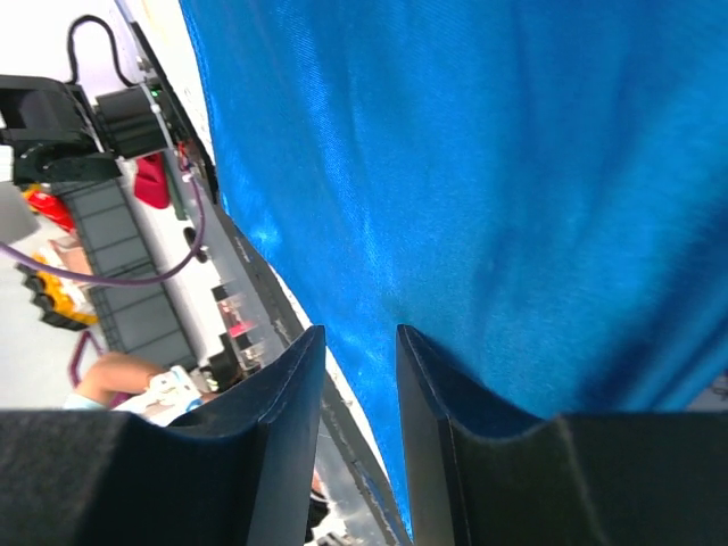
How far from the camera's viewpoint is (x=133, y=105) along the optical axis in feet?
1.339

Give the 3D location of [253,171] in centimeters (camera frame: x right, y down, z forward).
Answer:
(-5.8, -5.6, 23.3)

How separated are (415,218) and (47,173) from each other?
0.398 metres

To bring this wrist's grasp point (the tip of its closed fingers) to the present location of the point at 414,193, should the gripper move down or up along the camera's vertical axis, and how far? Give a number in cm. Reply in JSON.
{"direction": "up", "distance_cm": 3.9}

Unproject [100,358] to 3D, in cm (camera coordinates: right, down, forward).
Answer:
(-63.6, 19.5, 106.9)

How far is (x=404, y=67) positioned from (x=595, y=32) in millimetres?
44

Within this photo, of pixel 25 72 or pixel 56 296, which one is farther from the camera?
pixel 56 296

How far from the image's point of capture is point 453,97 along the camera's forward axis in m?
0.082

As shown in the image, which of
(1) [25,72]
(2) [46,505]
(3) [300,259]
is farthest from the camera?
(1) [25,72]

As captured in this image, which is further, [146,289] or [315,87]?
[146,289]

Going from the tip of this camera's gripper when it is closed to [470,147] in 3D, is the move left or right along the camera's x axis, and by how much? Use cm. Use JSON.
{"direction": "right", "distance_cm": 2.1}

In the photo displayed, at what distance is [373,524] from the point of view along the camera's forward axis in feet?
1.321

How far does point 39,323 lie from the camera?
2.262m

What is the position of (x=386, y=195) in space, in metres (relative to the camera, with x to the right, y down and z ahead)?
(0.006, -0.022, 0.121)

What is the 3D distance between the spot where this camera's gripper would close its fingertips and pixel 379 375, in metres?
0.037

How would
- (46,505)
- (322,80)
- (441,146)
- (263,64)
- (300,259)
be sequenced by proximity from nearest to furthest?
1. (46,505)
2. (441,146)
3. (322,80)
4. (263,64)
5. (300,259)

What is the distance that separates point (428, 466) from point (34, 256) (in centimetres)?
282.9

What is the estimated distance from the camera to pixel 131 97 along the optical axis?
41.0 centimetres

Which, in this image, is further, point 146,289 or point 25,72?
point 146,289

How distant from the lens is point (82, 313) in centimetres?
230.6

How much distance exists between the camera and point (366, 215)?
0.136 metres

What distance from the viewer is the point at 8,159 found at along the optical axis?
35.5 cm

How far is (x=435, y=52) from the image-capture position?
8.1 cm

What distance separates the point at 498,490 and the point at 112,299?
258.6cm

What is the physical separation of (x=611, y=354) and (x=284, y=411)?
0.184ft

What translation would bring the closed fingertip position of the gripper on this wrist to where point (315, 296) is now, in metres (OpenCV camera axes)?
(-0.022, -0.010, 0.070)

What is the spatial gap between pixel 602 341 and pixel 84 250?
2.722 meters
